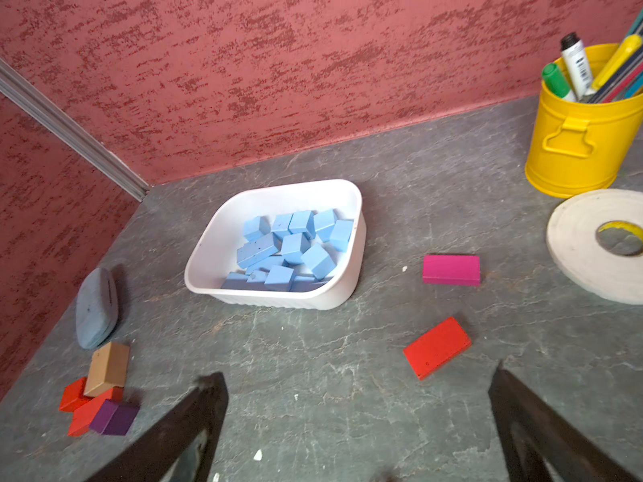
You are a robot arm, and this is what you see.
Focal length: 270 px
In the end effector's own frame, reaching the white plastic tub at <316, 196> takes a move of 6.0 centimetres to the left, 4.1 centimetres down and 31.7 centimetres forward.
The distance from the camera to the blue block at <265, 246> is 39.4 centimetres.
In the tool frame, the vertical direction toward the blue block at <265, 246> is down.
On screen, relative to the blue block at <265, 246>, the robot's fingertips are lower.
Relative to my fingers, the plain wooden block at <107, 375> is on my left.
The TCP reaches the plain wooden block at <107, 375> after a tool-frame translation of 33.2 centimetres to the left, 22.8 centimetres down and 17.9 centimetres forward.
